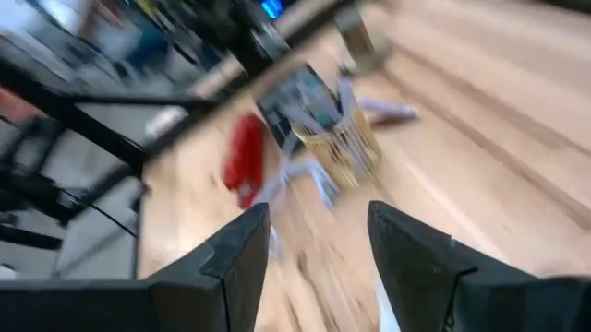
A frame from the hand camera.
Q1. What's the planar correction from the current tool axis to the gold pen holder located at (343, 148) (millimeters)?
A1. 44 millimeters to the right; 44 millimeters down.

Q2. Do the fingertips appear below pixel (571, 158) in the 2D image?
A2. Yes.

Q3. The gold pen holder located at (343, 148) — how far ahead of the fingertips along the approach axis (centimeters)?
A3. 22.8 centimeters.

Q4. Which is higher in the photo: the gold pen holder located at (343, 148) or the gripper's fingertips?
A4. The gold pen holder located at (343, 148).

